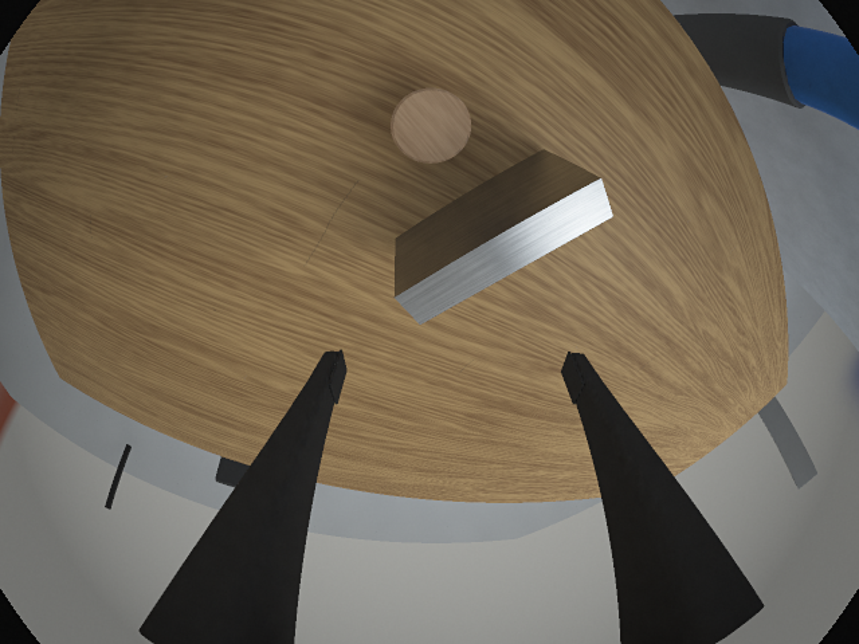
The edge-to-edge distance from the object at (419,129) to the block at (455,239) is 29 millimetres.
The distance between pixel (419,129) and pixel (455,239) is 57 millimetres.
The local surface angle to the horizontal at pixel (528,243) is 0°.
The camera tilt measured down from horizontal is 49°.
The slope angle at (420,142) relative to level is 0°.
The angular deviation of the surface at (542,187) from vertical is 0°.
